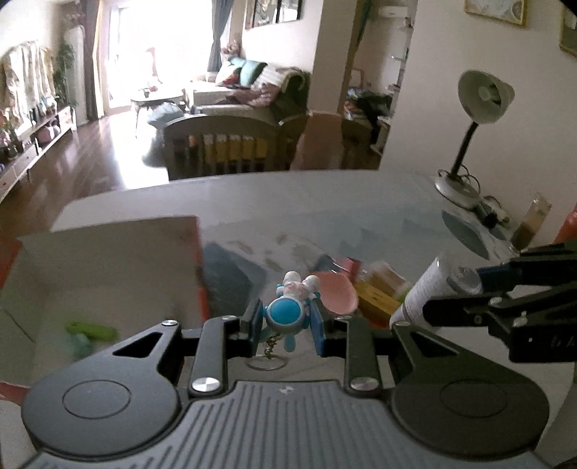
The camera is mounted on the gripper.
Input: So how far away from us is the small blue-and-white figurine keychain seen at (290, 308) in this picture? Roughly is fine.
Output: roughly 6 inches
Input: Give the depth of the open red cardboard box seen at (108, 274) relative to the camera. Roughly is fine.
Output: roughly 13 inches
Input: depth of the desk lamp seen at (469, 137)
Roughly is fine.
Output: roughly 25 inches
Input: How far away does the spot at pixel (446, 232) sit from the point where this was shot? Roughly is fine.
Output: roughly 22 inches
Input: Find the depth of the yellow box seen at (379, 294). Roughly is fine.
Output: roughly 14 inches
